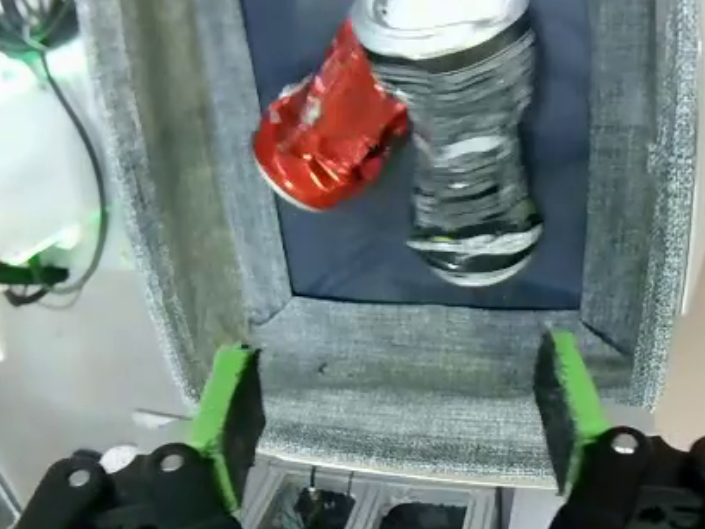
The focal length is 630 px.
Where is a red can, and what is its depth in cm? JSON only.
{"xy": [330, 126], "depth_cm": 24.8}
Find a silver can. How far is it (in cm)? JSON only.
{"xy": [457, 118], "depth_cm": 24.1}
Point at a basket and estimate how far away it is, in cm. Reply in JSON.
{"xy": [157, 118], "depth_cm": 26.7}
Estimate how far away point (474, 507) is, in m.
1.229
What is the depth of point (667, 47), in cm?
18.9
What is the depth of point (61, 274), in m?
0.532
